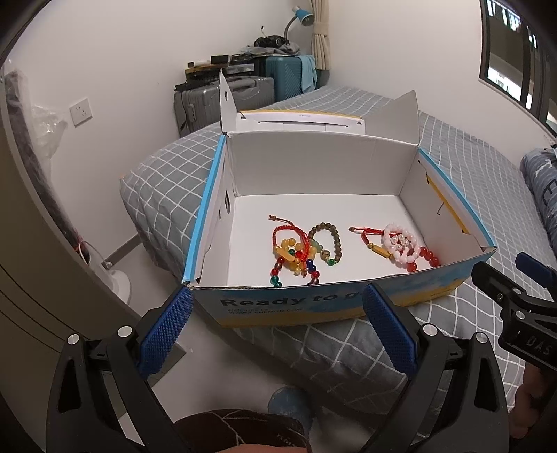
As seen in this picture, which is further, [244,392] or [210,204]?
[244,392]

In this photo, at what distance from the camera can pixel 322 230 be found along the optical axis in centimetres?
31.3

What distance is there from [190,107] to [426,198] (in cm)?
85.6

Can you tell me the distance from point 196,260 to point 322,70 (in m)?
1.50

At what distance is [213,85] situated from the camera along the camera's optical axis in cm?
70.3

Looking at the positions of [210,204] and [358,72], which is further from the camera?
[358,72]

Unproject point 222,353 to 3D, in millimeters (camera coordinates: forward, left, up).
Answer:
(664, 196, -449)

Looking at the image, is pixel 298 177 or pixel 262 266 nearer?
pixel 262 266

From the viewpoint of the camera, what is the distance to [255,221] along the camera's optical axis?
1.071 feet

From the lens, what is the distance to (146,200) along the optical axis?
39.6 centimetres

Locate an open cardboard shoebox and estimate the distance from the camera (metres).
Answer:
[348,307], 0.186 metres

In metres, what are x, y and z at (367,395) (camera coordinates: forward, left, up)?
(0.232, -0.140, -0.257)

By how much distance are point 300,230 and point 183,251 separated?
7.77 inches

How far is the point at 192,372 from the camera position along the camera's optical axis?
0.60 metres

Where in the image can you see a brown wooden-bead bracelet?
[327,240]

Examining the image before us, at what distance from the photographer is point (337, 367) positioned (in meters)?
0.23

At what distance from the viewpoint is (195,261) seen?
0.489ft

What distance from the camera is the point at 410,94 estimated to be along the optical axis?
292 millimetres

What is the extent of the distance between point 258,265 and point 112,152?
86.7 cm
